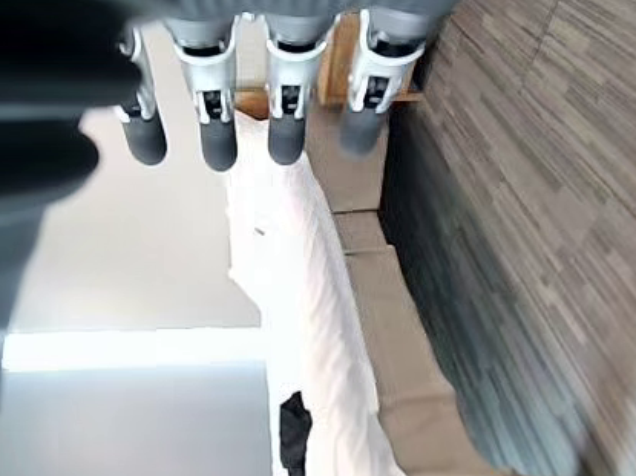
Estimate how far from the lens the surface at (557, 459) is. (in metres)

1.115 m

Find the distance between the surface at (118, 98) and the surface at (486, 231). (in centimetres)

140.8 cm

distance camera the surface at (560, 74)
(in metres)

1.097 m

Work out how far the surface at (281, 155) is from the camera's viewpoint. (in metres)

0.198 m

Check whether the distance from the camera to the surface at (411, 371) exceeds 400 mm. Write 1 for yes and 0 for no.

1

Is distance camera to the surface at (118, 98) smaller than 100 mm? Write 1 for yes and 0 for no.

1

